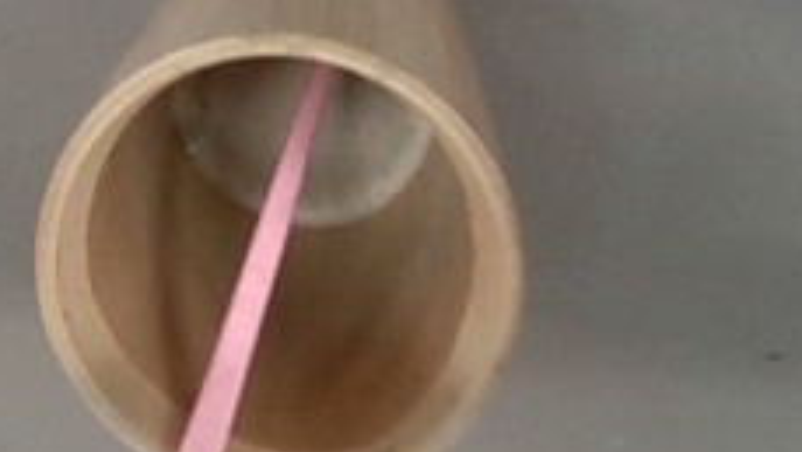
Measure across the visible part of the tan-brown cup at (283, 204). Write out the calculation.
Physical size ≈ 7.7 cm
Opposite edges: (107, 89), (506, 350)
Size in pixels = sqrt((506 - 107)^2 + (350 - 89)^2) = 477 px
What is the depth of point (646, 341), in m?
0.358
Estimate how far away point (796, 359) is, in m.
0.356
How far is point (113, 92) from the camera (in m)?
0.214
